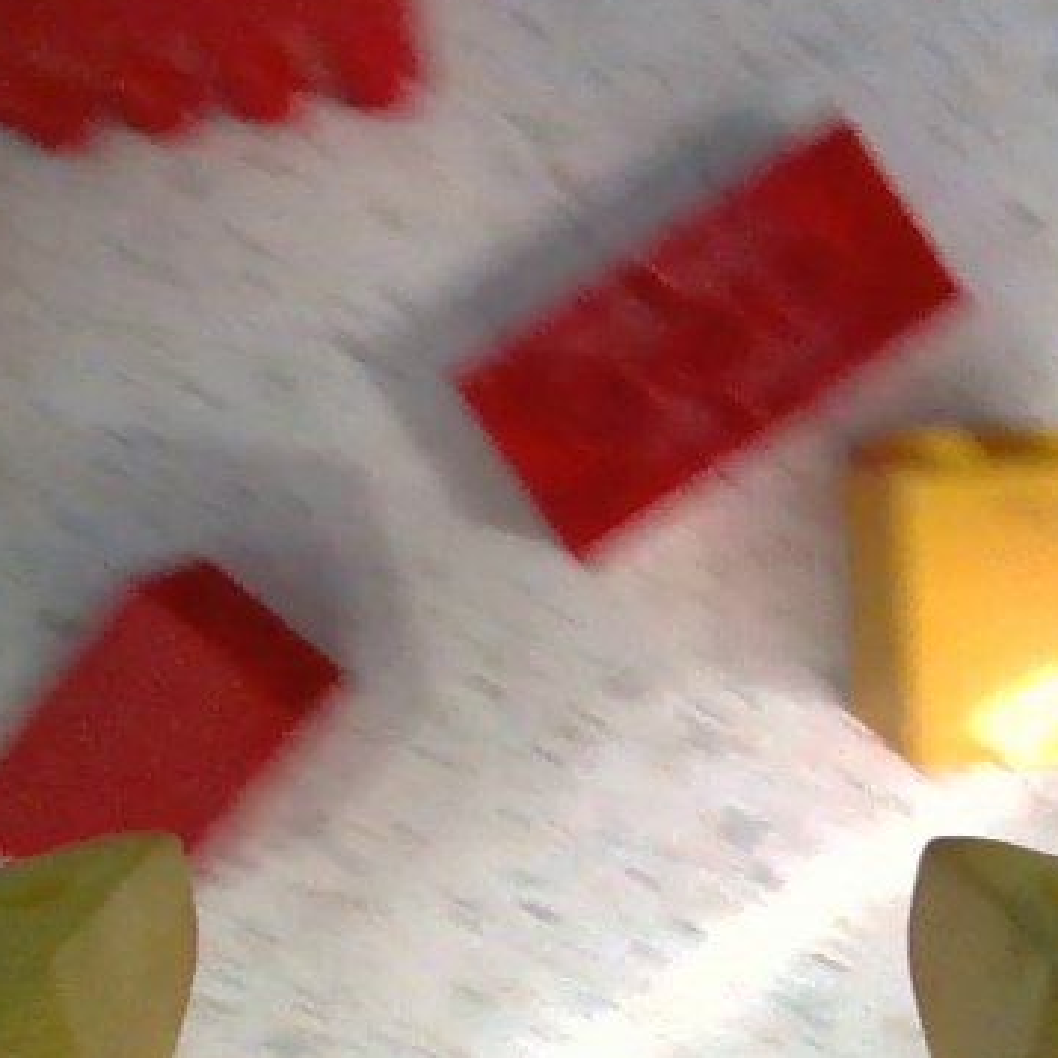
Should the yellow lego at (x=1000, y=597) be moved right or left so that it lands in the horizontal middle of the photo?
left
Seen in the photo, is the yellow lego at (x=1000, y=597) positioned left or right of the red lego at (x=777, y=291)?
right
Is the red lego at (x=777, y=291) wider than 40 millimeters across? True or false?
false
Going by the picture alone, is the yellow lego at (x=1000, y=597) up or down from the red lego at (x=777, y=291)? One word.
down
